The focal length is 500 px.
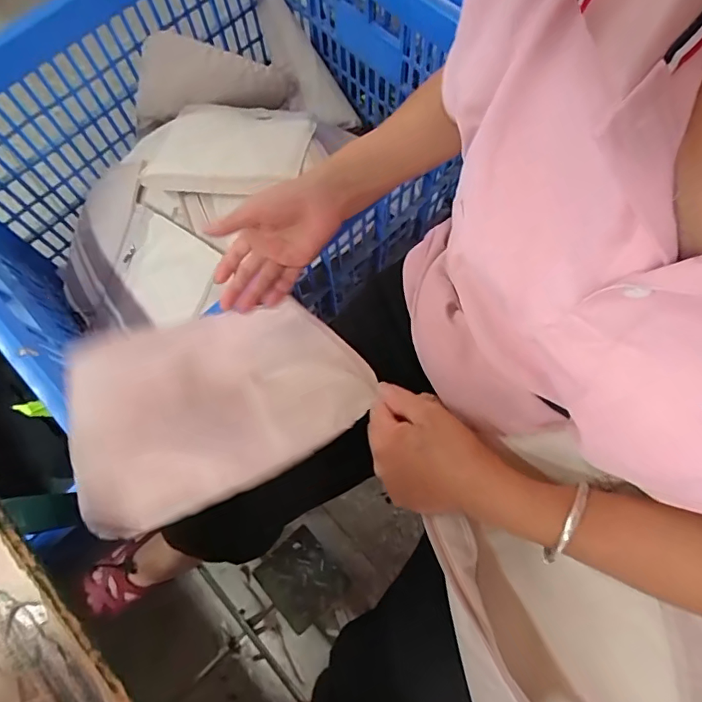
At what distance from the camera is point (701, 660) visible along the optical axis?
1.259ft

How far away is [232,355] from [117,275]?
0.47 metres

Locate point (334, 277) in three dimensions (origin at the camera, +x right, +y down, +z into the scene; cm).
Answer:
(-2.9, -12.6, 86.0)

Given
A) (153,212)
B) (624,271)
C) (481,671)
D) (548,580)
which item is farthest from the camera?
(153,212)

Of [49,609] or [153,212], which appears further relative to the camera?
[153,212]

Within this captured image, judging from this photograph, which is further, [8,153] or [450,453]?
[8,153]

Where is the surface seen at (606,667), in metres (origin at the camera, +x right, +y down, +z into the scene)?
(0.207, 0.256, 0.404)

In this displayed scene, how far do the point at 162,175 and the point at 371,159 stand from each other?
1.745 feet

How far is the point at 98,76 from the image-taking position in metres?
0.91

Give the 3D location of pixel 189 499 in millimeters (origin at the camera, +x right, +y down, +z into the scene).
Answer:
(-126, 116, 388)

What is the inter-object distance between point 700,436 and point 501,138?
0.18 meters

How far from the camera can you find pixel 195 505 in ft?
1.27

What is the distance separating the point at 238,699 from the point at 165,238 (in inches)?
33.49

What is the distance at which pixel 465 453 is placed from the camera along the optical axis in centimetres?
36.6

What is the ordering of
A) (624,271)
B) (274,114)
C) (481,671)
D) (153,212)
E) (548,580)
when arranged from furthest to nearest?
(274,114) > (153,212) > (548,580) > (481,671) > (624,271)

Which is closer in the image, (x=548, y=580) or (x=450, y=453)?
(x=450, y=453)

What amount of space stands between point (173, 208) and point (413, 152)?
1.787 ft

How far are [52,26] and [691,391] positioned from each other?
100.9 cm

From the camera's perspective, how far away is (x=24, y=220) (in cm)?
100.3

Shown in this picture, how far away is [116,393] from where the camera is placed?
0.50 metres

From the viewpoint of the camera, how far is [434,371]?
17.59 inches

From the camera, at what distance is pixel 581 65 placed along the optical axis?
0.695 feet

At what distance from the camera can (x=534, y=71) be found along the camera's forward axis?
229 mm
